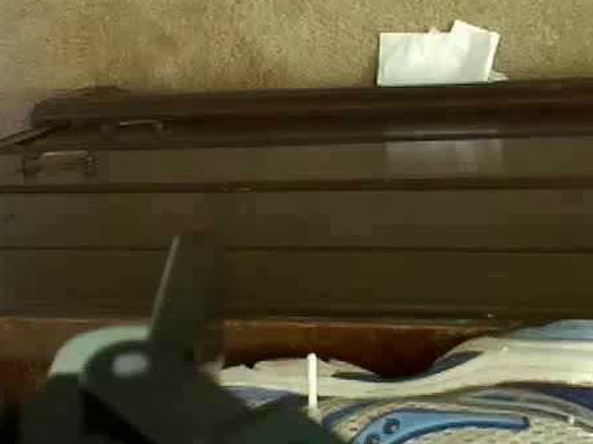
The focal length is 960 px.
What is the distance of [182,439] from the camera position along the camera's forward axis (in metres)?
0.100

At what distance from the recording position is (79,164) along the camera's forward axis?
89.1 centimetres

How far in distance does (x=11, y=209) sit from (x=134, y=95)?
0.483 metres

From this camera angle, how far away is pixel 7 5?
4.062ft

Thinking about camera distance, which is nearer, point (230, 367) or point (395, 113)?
point (230, 367)

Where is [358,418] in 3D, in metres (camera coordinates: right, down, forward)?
(0.023, 0.072, 0.360)

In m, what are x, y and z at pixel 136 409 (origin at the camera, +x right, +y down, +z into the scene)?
(-0.018, 0.021, 0.109)

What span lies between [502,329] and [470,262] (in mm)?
108

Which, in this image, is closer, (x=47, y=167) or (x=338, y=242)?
(x=338, y=242)

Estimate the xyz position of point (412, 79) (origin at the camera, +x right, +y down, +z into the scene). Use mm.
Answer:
(135, -167, 1117)

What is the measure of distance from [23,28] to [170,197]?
0.629 m

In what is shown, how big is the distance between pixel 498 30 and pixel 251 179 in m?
0.461

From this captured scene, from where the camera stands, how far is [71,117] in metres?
1.123

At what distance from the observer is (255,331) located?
0.417 meters

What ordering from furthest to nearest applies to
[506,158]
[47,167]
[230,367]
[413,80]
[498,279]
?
[413,80] → [47,167] → [506,158] → [498,279] → [230,367]

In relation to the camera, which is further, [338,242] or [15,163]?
[15,163]

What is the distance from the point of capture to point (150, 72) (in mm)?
1216

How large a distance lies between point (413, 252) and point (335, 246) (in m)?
0.051

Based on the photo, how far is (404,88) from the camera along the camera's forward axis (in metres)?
1.038

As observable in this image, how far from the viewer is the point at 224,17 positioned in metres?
1.169

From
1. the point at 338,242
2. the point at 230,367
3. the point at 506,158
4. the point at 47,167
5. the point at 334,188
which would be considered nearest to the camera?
the point at 230,367

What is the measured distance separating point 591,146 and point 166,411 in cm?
73.9

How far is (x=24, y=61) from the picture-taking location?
1257 mm
